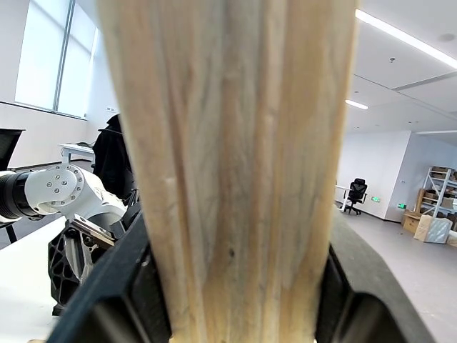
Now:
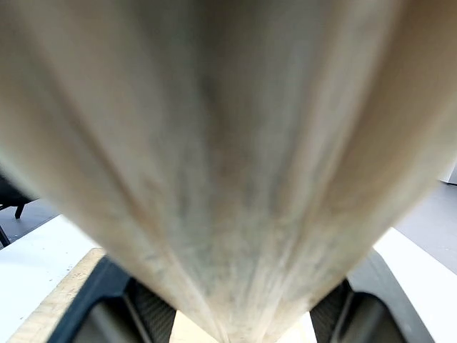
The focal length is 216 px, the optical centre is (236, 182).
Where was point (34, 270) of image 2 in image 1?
out of view
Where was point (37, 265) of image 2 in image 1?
out of view
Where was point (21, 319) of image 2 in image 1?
out of view
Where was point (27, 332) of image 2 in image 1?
out of view
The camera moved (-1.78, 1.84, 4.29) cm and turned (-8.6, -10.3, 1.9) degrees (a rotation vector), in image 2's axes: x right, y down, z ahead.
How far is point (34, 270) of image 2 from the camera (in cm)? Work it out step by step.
In image 1: out of view, so can't triangulate
Estimated depth ≈ 25.8 cm
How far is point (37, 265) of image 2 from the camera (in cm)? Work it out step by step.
In image 1: out of view, so can't triangulate
Estimated depth ≈ 26.6 cm
